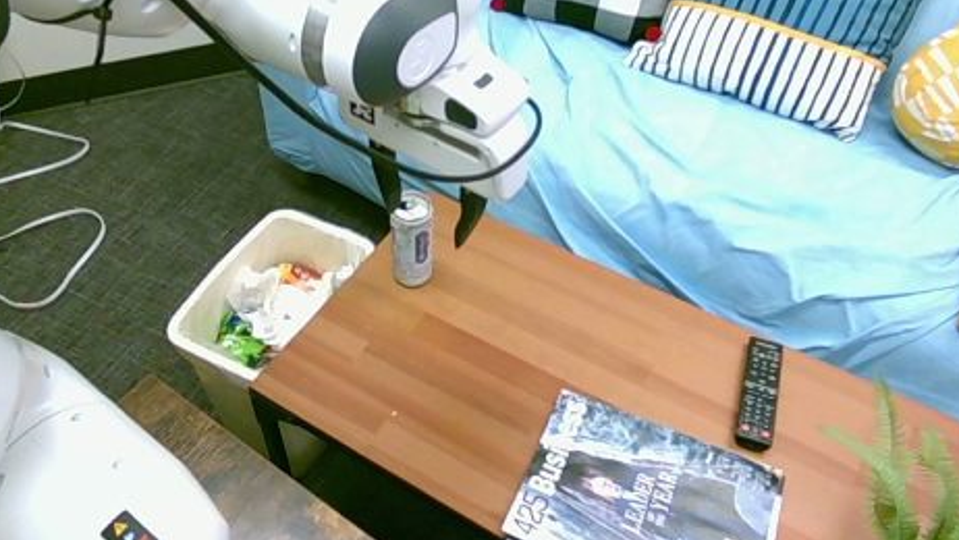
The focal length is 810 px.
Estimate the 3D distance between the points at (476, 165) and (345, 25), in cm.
20.8
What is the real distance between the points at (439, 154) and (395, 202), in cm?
12.4
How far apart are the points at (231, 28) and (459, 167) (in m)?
0.241
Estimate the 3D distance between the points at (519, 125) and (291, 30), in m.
0.219
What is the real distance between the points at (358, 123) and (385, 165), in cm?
5.2
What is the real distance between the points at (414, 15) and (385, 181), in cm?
29.5
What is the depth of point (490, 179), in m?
0.714
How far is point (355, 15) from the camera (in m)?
0.550
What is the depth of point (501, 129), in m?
0.681
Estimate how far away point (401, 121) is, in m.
0.747
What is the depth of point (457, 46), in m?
0.613
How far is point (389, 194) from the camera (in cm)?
84.1
